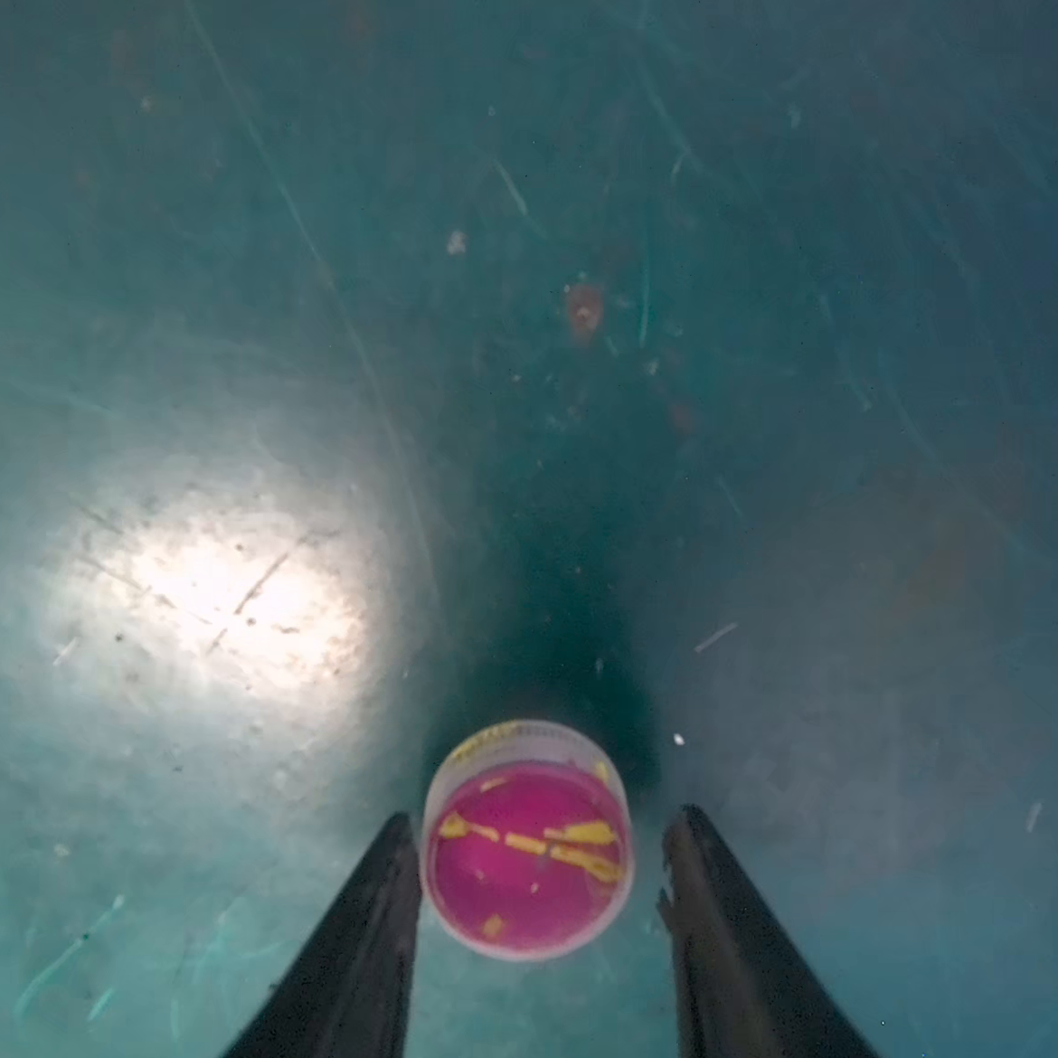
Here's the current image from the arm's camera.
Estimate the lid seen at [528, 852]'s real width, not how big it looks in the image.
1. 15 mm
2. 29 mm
2.
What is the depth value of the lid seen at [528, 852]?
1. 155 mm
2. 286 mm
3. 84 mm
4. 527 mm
3.
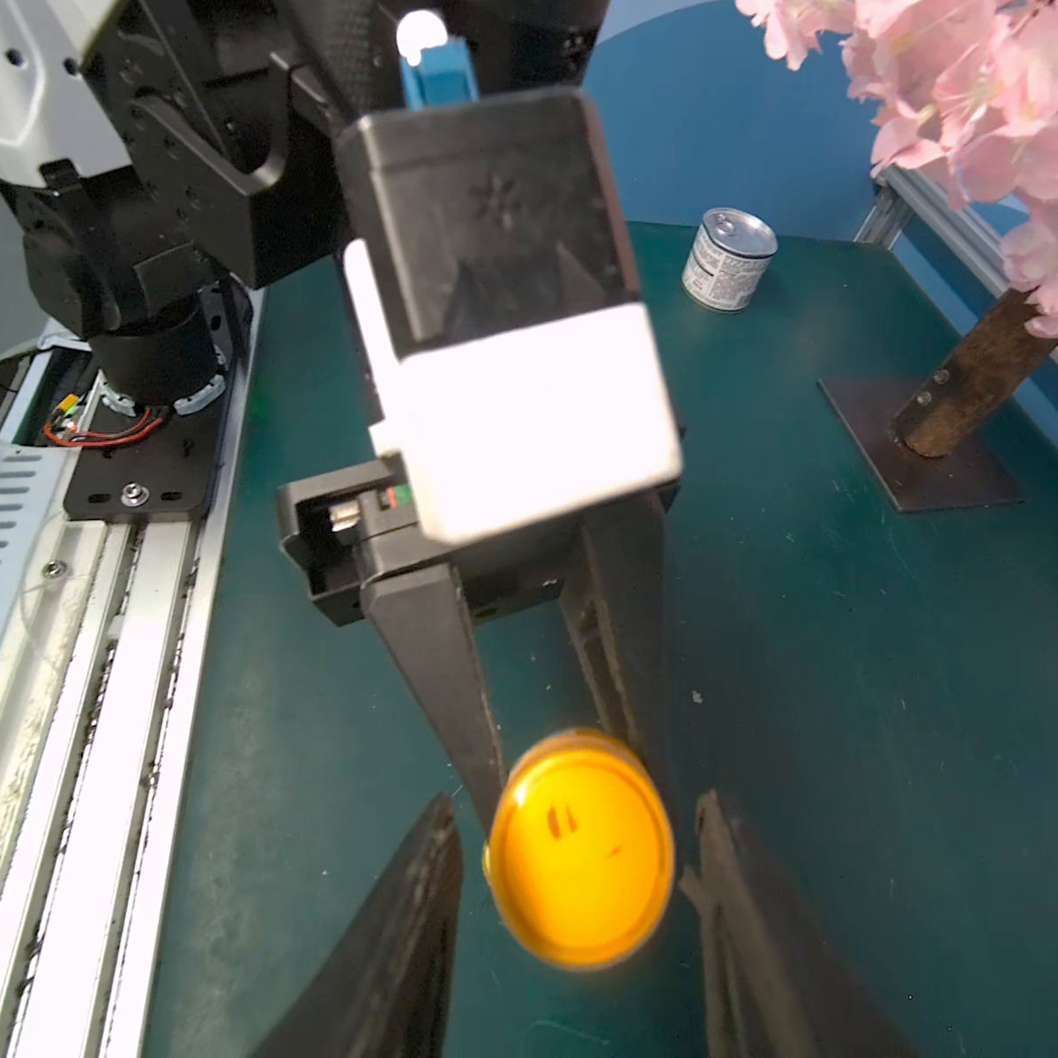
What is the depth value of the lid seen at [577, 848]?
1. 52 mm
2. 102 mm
2.
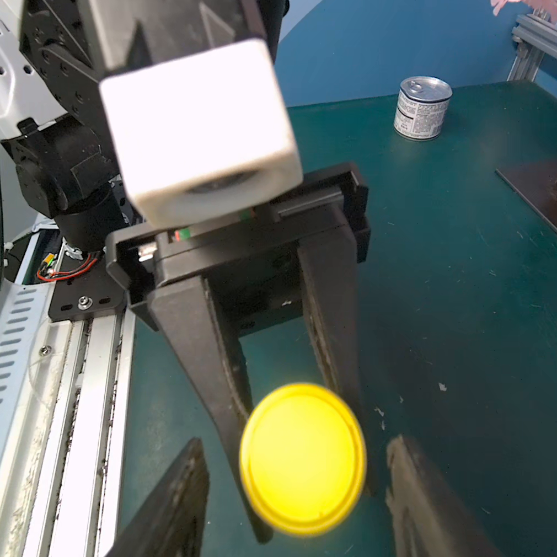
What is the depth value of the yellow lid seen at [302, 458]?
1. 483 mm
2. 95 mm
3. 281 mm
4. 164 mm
2.
